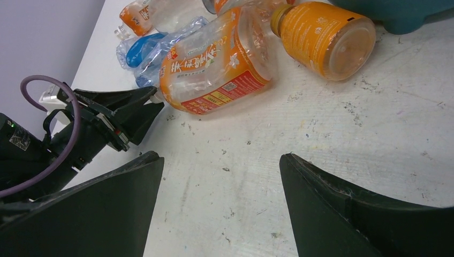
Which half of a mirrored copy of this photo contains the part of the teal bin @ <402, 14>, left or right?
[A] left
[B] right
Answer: A
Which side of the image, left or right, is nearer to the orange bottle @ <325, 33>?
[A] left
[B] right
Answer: B
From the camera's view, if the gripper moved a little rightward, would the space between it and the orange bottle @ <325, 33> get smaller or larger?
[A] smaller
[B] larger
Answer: A
